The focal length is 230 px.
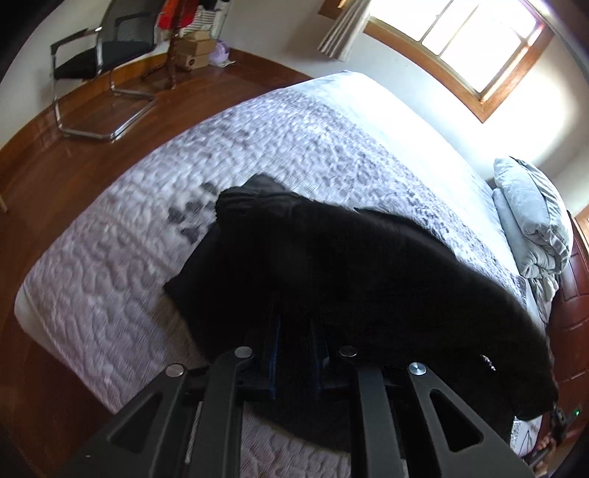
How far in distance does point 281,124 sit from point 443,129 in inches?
80.00

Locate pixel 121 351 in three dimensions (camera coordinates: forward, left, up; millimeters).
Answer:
(158, 171, -101)

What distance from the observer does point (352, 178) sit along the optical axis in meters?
0.422

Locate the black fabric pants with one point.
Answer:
(349, 257)

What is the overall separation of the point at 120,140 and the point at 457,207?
154.2cm

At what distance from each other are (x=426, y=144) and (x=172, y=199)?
0.977 meters

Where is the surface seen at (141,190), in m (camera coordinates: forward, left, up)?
(0.243, 0.202, 0.078)

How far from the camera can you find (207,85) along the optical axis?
1295 mm

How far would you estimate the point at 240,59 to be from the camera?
1545mm

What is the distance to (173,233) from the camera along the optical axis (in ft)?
0.777

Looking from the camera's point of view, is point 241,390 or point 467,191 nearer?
point 241,390

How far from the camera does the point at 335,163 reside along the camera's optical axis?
1.400 ft

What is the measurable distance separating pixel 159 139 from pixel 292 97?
0.827 metres

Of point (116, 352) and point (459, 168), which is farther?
point (459, 168)

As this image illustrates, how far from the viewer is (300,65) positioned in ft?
5.112

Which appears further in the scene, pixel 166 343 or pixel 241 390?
pixel 166 343

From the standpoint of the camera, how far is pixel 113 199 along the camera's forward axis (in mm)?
223

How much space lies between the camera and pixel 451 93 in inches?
51.62
